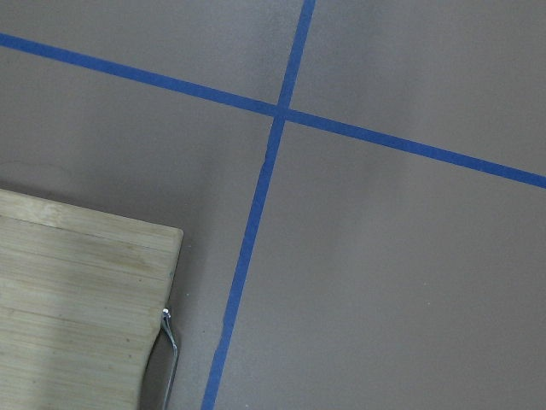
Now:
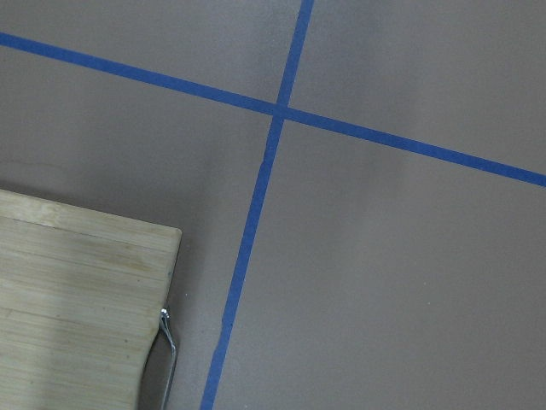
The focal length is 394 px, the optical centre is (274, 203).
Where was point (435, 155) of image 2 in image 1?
[434, 156]
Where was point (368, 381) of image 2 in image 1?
[369, 380]
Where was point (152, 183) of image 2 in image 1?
[154, 183]
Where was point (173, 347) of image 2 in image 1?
[175, 346]
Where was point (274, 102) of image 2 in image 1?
[275, 103]
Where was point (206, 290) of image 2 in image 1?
[207, 290]
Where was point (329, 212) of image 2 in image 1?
[330, 212]
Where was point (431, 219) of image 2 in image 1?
[430, 220]
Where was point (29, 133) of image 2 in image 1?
[32, 134]
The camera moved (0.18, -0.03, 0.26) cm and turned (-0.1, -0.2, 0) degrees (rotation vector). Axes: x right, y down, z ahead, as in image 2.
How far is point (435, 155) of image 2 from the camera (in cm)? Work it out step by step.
Same point in image 1: (434, 156)
Lens distortion: small
With the camera's turn undone = (434, 156) rotated by (0.1, 0.2, 0) degrees = (436, 155)
Parallax in x = 436 - 435 = 1 px, too small to triangulate
Estimated depth ~ 35.0 cm
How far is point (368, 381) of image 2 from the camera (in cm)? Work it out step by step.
Same point in image 1: (369, 380)
Lens distortion: small
With the camera's turn undone = (369, 380) rotated by (0.1, 0.2, 0) degrees = (370, 379)
Parallax in x = 370 - 368 = 2 px, too small to triangulate
Estimated depth ~ 34.1 cm
